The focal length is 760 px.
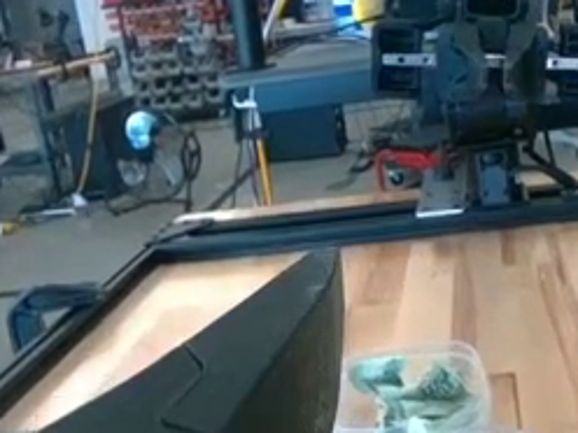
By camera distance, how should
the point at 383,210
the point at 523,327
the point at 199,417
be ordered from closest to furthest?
the point at 199,417, the point at 523,327, the point at 383,210

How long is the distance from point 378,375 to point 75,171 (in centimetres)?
341.6

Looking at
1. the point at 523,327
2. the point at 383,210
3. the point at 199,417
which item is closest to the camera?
the point at 199,417

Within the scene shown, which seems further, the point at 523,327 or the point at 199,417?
the point at 523,327

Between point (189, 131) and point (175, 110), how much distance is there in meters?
0.196

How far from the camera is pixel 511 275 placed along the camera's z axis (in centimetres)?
51.1

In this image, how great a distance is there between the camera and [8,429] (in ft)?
1.530

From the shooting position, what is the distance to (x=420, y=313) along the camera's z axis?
0.491 metres

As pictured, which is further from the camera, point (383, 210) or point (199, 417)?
point (383, 210)

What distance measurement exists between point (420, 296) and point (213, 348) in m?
0.448

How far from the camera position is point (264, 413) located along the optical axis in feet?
0.233

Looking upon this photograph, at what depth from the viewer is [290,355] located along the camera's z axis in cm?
7.8

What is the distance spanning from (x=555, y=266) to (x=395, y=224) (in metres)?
0.173

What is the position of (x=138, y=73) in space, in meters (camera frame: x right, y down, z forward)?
(-0.701, -0.692, 3.728)

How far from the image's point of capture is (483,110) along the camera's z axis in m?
0.583

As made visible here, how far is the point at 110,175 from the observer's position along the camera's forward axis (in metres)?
3.611

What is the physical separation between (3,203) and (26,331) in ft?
10.967

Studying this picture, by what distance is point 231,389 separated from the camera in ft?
0.225

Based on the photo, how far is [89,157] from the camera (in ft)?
11.730

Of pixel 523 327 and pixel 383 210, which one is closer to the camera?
pixel 523 327

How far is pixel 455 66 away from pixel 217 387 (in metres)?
0.533

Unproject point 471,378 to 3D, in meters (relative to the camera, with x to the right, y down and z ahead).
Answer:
(0.096, 0.085, 0.393)

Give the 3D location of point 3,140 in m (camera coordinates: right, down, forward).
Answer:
(-1.389, -0.387, 3.993)
